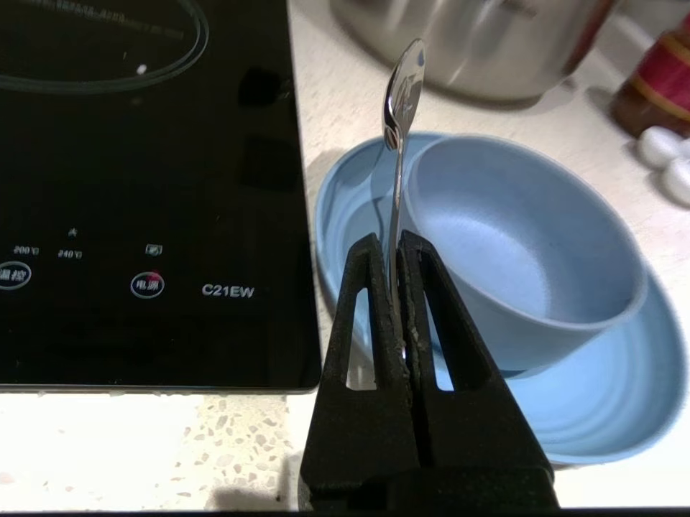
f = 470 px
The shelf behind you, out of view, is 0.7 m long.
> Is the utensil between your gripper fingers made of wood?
No, the utensil is shiny metal.
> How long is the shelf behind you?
The shelf behind you is 0.7 m long.
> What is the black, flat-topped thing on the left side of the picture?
An electric cooktop
> distance from camera to the light-blue plate near (x=612, y=402)? [centimetres] Tell me briefly.
About 21.7 centimeters.
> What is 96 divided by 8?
12
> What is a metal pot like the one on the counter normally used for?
Cooking food
> Does the camera see the blue bowl near (x=525, y=266) from a shorter distance than the spot at pixel (x=209, y=227)?
No.
> What depth does the camera see the steel pot near (x=468, y=42) at? [centimetres] Tell me briefly.
Approximately 35.2 centimeters.
> Using depth, how far is the blue bowl near (x=525, y=266) from the spot at pixel (x=267, y=422)? [centimetres] Tell me briefly.
The distance is about 16.7 centimeters.
